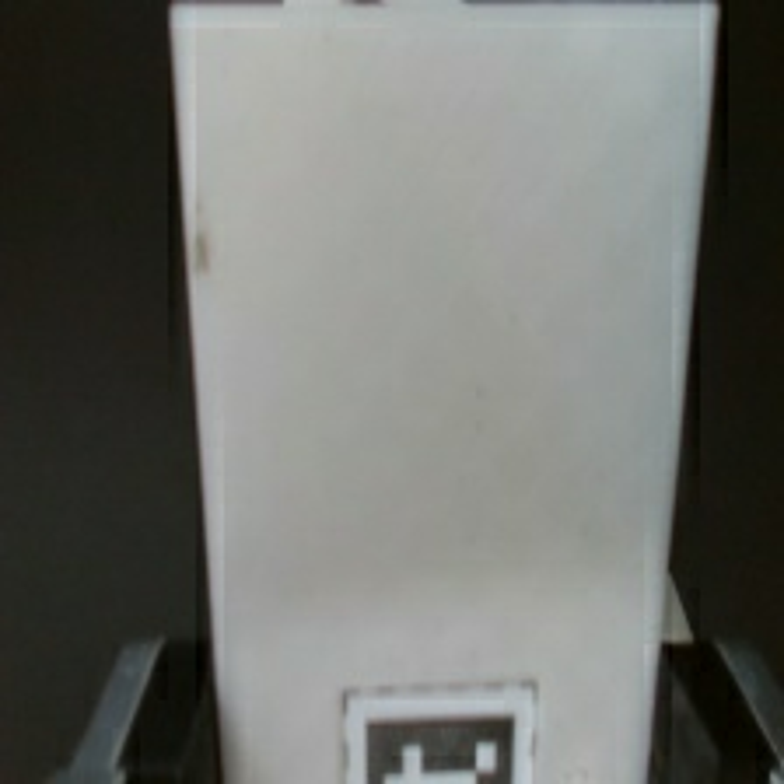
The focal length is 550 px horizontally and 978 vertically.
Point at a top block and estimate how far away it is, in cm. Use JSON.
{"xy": [421, 351], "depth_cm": 5.5}
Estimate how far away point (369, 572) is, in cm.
5.9
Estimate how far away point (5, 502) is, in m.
0.288
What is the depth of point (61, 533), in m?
0.288
